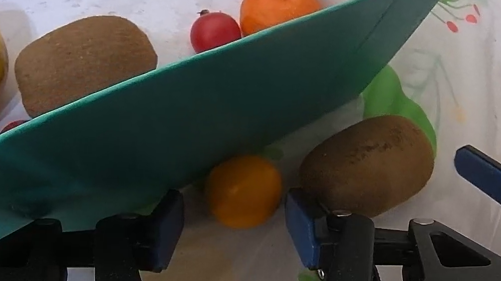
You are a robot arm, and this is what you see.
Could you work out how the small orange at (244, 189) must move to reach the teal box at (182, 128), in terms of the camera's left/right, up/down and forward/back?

left by 1.9 centimeters, up by 2.8 centimeters, back by 4.7 centimeters

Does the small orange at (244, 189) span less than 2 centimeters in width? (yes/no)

no

